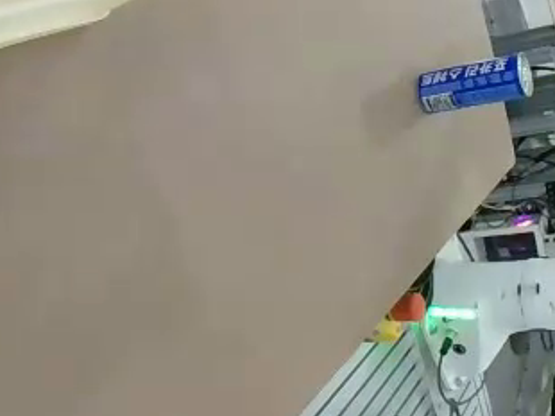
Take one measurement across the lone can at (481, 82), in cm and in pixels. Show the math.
True span ~ 13.3 cm
Endpoints: (418, 92), (530, 75)
Apparent span = sqrt((530 - 418)**2 + (92 - 75)**2) = 113 px
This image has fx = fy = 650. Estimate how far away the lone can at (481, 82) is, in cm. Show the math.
Depth = focal length * true span / apparent span = 650 * 13.3 / 113 = 76.5 cm
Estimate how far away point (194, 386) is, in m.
0.432
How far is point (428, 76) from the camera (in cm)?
74.8
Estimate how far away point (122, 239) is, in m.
0.388
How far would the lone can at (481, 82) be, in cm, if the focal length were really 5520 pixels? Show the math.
Depth = focal length * true span / apparent span = 5520 * 13.3 / 113 = 649.7 cm
